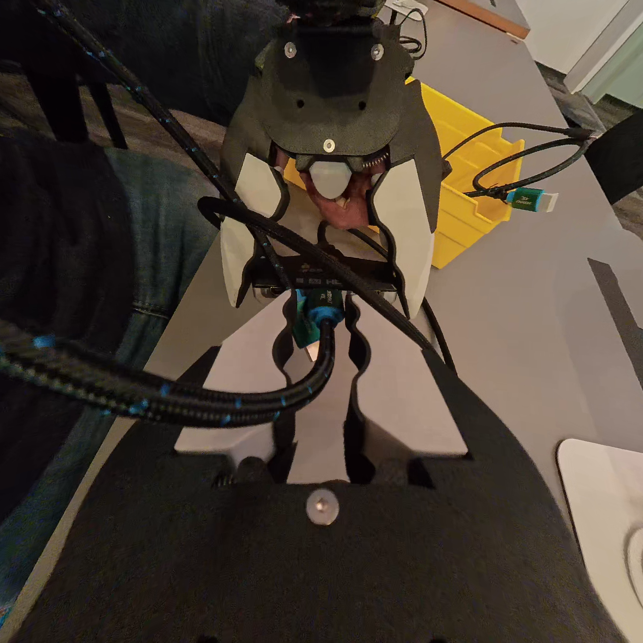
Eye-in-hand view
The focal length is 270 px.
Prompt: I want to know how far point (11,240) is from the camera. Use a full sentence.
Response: The camera sees point (11,240) at a depth of 0.197 m.

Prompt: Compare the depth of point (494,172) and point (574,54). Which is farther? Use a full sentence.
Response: Of point (494,172) and point (574,54), the one sitting further away is point (574,54).

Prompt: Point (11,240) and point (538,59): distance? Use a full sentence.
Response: Taking depth into account, point (11,240) and point (538,59) are 5.640 m apart.

